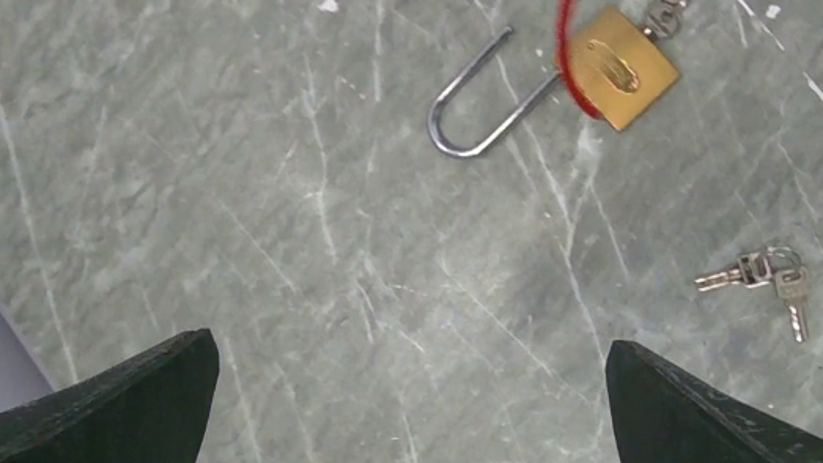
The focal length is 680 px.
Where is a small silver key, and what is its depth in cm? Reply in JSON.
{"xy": [790, 281], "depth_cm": 37.2}
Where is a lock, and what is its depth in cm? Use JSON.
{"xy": [623, 73], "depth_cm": 37.5}
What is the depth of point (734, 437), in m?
0.090
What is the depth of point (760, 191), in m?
0.376
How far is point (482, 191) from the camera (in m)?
0.411
